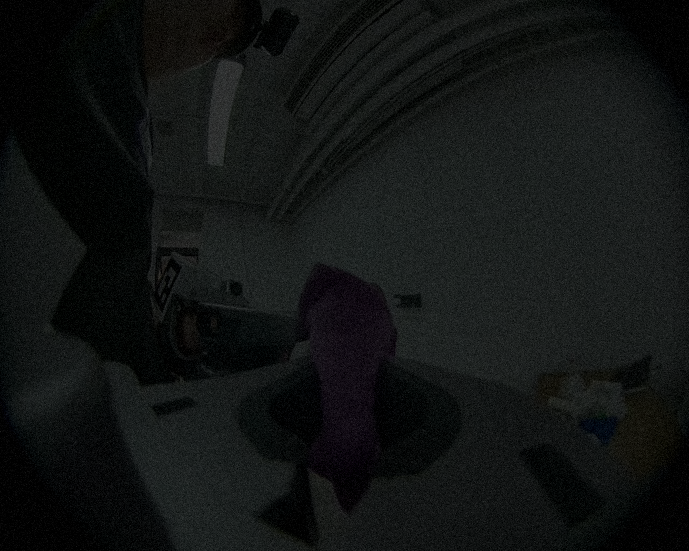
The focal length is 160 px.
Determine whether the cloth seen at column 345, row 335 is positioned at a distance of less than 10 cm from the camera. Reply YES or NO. YES
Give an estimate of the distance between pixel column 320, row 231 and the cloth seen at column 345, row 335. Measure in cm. 204.8 cm
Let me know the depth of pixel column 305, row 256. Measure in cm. 234.6 cm
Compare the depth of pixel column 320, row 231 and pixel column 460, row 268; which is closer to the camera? pixel column 460, row 268
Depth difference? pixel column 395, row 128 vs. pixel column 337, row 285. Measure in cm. 100.1 cm
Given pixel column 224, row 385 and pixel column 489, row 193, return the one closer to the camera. pixel column 224, row 385
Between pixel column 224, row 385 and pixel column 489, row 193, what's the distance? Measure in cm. 114.0 cm
